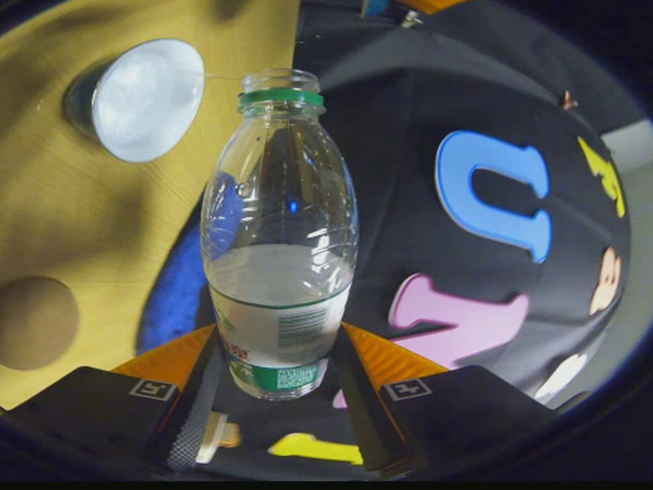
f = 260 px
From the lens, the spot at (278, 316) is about 10 cm away.
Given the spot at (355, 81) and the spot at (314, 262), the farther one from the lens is the spot at (355, 81).
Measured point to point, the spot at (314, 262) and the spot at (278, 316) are 3 cm apart.
